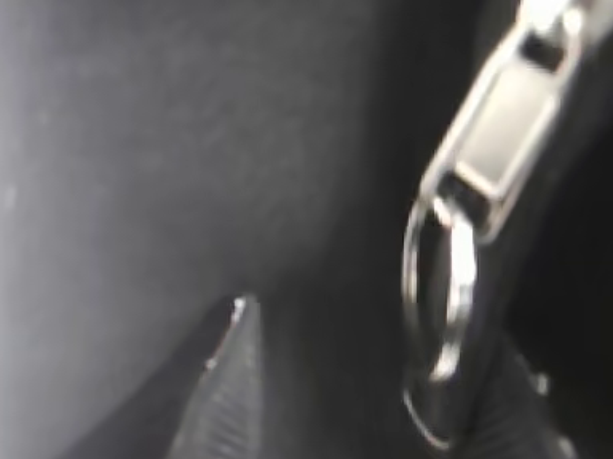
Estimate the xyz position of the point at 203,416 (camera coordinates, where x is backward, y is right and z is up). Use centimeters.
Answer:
(-8.9, -1.1, -2.0)

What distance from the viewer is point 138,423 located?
8.6cm

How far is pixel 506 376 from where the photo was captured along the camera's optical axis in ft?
0.318

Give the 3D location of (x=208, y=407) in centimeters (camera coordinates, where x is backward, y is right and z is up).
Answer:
(-9.1, -1.1, -2.0)

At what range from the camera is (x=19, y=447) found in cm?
15.1

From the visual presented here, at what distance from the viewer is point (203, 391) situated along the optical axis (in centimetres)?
9.2

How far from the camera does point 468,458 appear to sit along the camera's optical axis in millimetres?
116

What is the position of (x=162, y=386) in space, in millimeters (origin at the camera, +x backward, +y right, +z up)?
(-93, -16, -18)

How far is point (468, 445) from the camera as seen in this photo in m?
0.112

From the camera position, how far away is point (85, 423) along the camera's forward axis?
143 millimetres

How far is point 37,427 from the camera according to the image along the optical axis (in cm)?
14.8

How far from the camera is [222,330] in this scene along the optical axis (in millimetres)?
107
